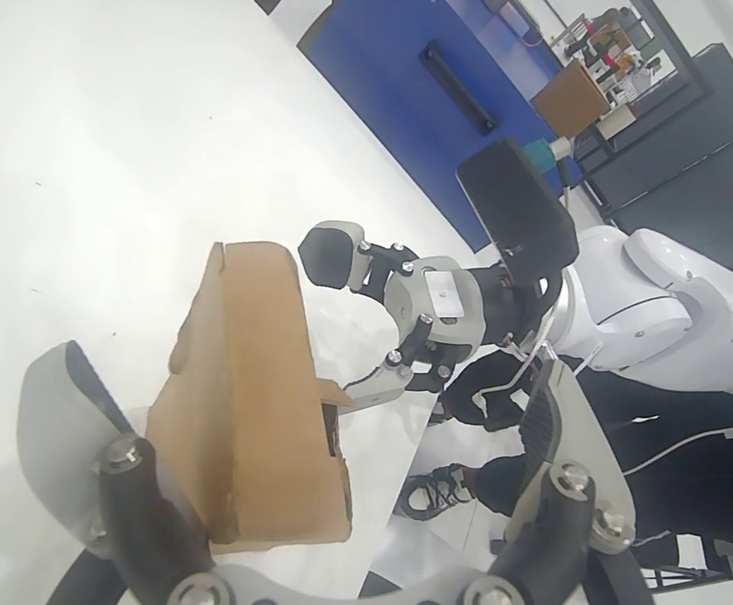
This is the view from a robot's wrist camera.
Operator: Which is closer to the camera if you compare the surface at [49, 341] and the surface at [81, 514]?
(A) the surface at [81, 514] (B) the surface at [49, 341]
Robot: (A)
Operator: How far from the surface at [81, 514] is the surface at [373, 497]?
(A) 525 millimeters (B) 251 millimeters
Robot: (B)
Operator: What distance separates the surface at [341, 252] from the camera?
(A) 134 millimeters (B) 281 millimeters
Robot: (B)
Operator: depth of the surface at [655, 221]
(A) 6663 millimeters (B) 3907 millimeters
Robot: (B)
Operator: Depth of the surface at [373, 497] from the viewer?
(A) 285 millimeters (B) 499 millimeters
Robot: (A)
